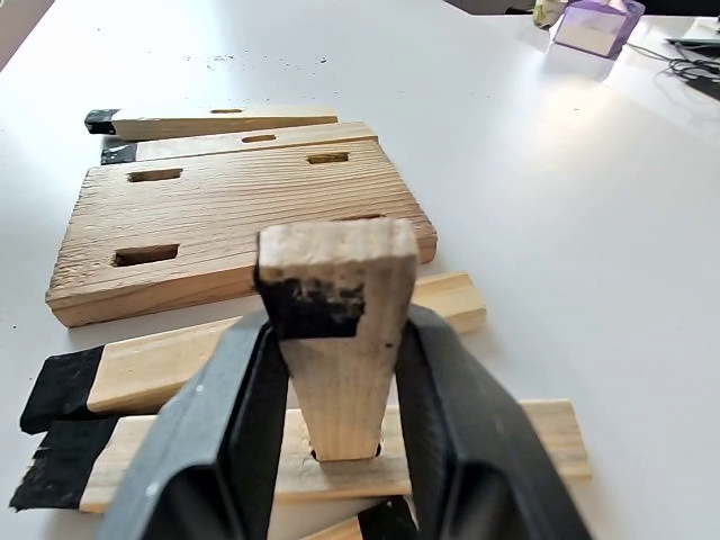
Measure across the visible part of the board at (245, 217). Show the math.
True size ≈ 22.0 cm
Edges: (60, 251), (408, 189)
Apparent size = √((408 - 60)² + (251 - 189)²) = 353 px
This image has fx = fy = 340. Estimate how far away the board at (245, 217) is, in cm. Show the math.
Depth = focal length · true size / apparent size = 340 · 22.0 / 353 = 21.2 cm
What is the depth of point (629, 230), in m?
0.27
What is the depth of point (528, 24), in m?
0.64
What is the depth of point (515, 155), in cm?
33.1
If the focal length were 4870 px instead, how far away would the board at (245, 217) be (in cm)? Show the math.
Depth = focal length · true size / apparent size = 4870 · 22.0 / 353 = 303.5 cm
